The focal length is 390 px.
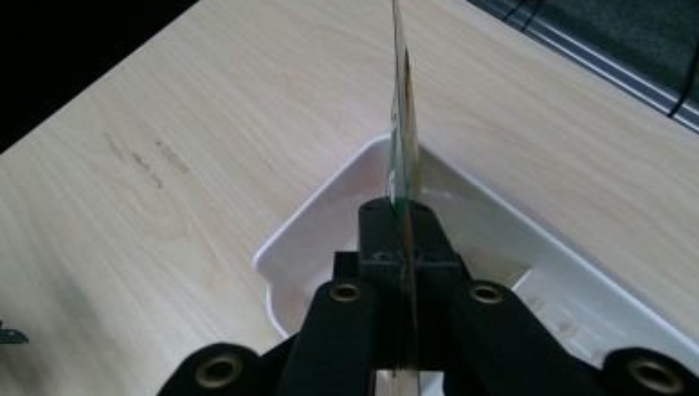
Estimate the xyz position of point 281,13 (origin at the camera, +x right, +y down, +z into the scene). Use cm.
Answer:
(-7.1, -19.4, 41.2)

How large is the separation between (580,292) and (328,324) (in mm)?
213

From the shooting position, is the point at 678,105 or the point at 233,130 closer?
the point at 233,130

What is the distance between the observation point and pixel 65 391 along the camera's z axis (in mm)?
302

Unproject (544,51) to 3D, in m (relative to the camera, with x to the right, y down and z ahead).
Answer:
(0.178, -0.134, 0.354)

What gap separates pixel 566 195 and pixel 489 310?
0.930ft

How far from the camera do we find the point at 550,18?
3.736ft

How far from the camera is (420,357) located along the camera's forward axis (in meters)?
0.077

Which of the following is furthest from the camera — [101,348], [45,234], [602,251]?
[45,234]

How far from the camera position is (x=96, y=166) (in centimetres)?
37.3

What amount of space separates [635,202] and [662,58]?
105.3 centimetres

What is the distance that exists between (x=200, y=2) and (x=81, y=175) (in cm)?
22.3

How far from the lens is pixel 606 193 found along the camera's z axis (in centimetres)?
30.2

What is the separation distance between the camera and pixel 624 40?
108.4cm

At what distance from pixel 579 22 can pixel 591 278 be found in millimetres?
1203

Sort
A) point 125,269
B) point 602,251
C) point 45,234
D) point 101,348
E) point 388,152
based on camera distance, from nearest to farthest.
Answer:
point 388,152, point 602,251, point 101,348, point 125,269, point 45,234

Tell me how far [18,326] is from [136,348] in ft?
0.364

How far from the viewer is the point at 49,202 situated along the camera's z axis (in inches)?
14.40

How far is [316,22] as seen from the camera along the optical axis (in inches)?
15.81

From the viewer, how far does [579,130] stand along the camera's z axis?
0.323 m

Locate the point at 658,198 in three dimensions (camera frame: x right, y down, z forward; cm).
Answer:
(23.6, 0.1, 29.5)

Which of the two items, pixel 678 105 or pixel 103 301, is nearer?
pixel 103 301
